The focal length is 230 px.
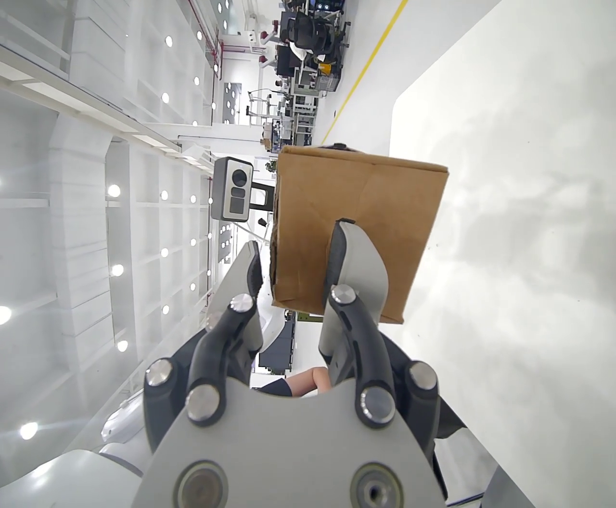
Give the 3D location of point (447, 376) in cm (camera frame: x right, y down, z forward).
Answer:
(23.4, 22.2, 36.2)

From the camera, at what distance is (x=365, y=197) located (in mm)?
138

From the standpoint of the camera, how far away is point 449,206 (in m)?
0.370

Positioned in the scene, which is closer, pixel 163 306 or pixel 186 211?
pixel 163 306

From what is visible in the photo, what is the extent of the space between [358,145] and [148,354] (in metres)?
5.325

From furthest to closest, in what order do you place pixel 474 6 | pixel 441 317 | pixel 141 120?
pixel 141 120 → pixel 474 6 → pixel 441 317

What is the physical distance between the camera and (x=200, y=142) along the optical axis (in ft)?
13.502

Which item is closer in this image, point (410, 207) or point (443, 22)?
point (410, 207)

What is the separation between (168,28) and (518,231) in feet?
20.647

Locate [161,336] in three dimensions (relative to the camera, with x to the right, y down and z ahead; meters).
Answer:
(-3.092, 1.997, 4.750)

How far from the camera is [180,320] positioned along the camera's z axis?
5.277m

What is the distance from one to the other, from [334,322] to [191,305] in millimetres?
6422

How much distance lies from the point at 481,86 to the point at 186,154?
4.726m

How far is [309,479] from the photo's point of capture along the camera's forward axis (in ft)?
0.144

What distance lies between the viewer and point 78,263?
127.60 inches

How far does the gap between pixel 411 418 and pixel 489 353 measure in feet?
1.081

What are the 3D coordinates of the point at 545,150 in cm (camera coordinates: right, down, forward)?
(25.8, -9.9, 22.4)

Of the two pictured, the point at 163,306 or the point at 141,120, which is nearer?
the point at 141,120

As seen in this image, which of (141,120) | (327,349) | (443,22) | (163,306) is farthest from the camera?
(163,306)

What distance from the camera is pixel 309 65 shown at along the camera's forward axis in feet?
8.623

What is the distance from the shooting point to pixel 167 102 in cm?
435.3

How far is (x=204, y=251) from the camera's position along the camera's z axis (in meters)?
6.069

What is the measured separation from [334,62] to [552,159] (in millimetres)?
3147
